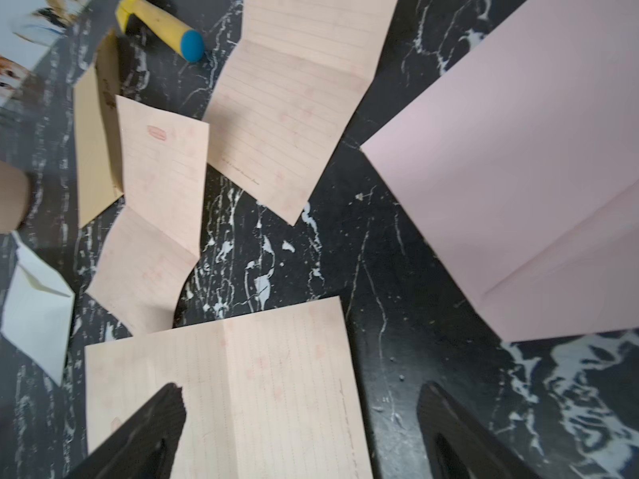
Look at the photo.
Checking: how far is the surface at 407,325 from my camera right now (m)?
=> 0.155 meters
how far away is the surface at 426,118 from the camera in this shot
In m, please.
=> 0.161 meters
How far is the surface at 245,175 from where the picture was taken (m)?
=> 0.216 meters
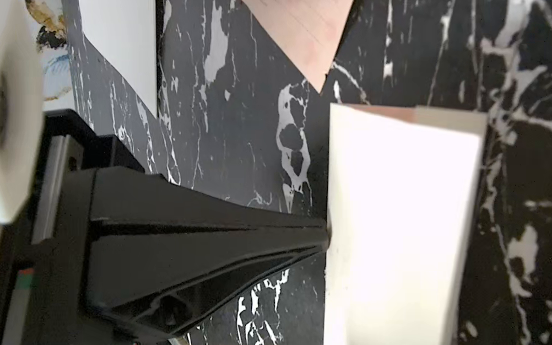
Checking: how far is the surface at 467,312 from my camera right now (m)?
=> 0.101 meters
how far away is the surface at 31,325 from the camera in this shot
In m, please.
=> 0.109 meters
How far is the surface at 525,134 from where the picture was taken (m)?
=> 0.083 meters
